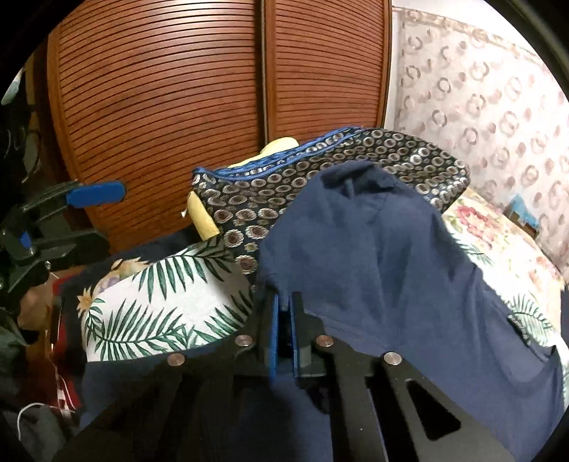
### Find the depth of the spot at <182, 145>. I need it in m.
0.626

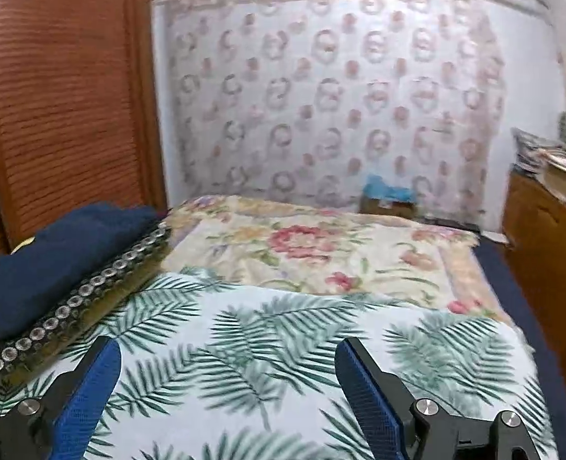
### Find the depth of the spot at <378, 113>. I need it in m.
1.921

